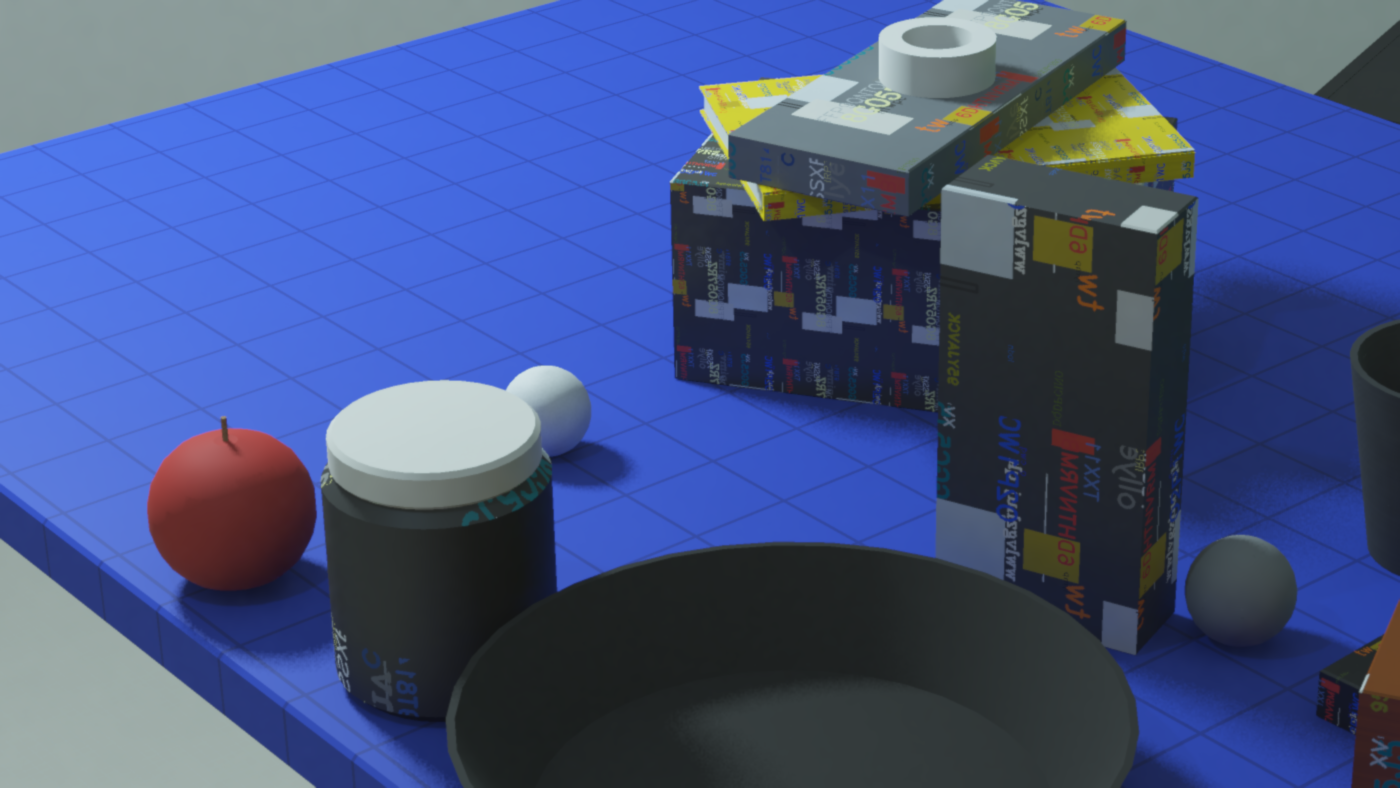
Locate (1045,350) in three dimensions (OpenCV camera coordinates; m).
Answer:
(0.129, -0.016, 1.158)

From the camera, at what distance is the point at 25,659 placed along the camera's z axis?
9.975 ft

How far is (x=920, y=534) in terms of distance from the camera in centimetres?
128.2

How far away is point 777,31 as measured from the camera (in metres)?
1.832

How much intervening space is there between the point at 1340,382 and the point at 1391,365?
0.141m

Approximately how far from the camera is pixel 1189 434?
4.456 feet

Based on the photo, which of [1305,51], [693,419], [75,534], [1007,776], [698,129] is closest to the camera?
[1007,776]

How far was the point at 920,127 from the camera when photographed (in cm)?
133.2

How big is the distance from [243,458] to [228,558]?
0.131 ft

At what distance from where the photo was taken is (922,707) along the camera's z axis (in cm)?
115.5

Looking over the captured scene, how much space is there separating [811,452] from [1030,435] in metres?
0.189

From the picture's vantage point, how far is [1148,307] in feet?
3.700

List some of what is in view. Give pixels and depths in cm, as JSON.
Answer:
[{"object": "box", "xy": [924, 137], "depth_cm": 132.1}]

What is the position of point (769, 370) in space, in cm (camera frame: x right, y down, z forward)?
(3.1, -1.1, 139.8)

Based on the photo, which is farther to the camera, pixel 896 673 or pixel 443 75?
pixel 443 75

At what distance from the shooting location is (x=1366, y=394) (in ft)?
3.986

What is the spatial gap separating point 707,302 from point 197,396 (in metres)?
0.236

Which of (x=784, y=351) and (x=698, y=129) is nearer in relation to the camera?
(x=784, y=351)
